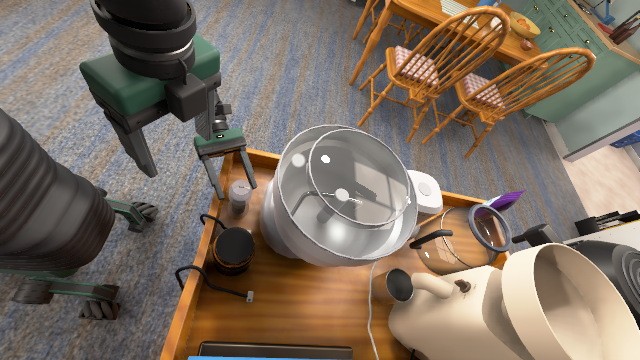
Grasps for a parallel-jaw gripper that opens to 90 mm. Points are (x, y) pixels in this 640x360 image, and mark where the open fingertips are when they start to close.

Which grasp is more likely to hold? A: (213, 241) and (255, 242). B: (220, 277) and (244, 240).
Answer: A

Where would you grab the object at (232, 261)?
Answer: [[211, 248], [254, 252]]

